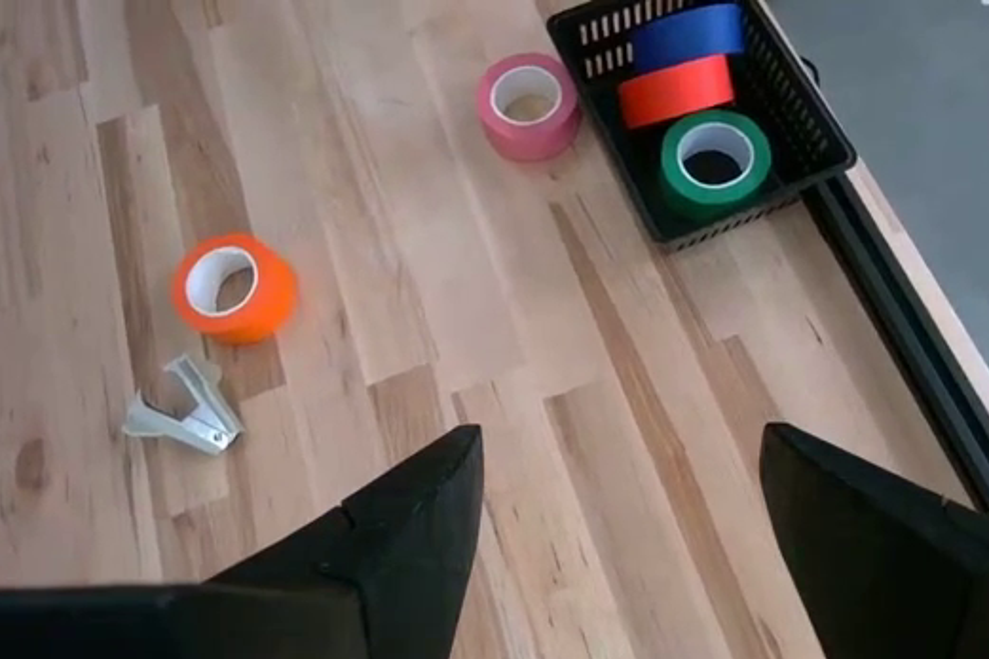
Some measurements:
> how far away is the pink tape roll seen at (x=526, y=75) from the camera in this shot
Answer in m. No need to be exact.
0.38
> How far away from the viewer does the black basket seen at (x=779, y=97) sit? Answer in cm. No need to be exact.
34
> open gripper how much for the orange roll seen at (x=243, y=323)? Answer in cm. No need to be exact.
7
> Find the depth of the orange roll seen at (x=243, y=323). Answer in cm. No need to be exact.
34
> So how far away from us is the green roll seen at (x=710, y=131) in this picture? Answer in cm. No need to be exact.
35
